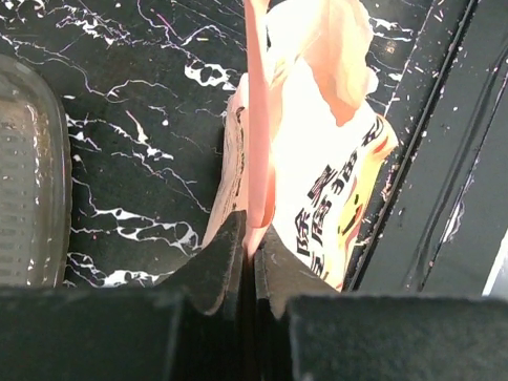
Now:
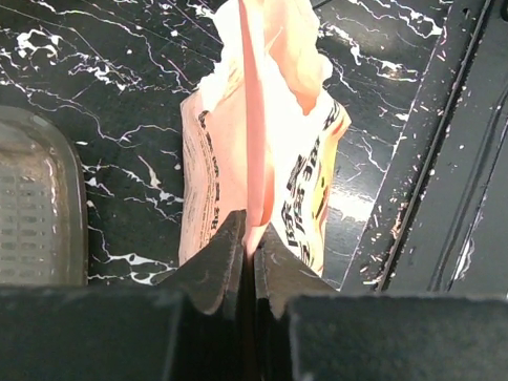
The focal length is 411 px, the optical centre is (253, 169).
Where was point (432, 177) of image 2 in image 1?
[424, 139]
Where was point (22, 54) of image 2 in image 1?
[9, 5]
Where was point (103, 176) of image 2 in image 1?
[90, 131]
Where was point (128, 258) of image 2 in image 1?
[115, 213]
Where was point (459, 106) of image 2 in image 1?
[454, 67]
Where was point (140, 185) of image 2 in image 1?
[127, 140]
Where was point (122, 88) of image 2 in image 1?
[110, 42]
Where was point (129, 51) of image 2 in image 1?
[118, 5]
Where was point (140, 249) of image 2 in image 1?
[126, 204]
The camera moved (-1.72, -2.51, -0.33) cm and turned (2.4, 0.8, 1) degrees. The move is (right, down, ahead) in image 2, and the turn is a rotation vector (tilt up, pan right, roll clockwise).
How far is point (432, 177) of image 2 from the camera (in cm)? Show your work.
Match in image 1: (424, 139)
Lens distortion: small
Without the rotation = (424, 139) rotated by (-2.4, -0.8, -1) degrees = (417, 153)
Parallax in y = 153 - 177 = -24 px
Pixels from centre = 153 - 169 = -16 px
Depth = (focal length * move down - pixels from centre * move ahead) / parallax = (411 * (-2.51) - (-16) * (-0.33)) / (-24) = (-1031.61 - 5.28) / (-24) = -1036.89 / (-24) = 43.2 cm
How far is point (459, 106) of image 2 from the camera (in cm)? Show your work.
Match in image 1: (454, 67)
Lens distortion: small
Without the rotation = (454, 67) rotated by (-2.4, -0.8, -1) degrees = (443, 82)
Parallax in y = 82 - 106 = -24 px
Pixels from centre = 82 - 169 = -87 px
Depth = (focal length * move down - pixels from centre * move ahead) / parallax = (411 * (-2.51) - (-87) * (-0.33)) / (-24) = (-1031.61 - 28.71) / (-24) = -1060.32 / (-24) = 44.2 cm
